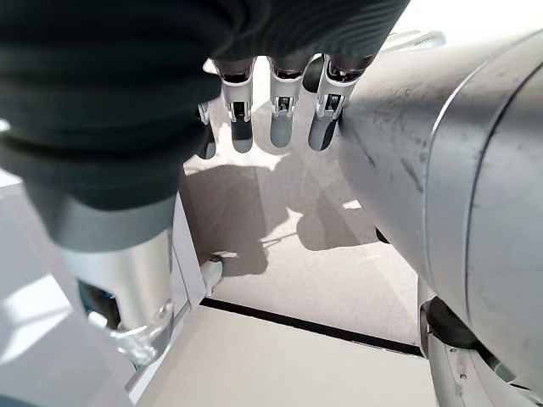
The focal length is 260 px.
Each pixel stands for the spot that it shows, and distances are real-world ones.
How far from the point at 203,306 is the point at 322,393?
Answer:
Approximately 20.1 in.
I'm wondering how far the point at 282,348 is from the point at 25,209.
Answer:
Estimated: 30.1 in.
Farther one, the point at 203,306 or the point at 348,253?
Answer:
The point at 203,306 is farther.
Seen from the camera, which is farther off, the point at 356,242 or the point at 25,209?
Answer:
The point at 356,242, by depth.
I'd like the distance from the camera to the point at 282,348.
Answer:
About 33.2 in.
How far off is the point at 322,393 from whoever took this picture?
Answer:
28.4 in or so.
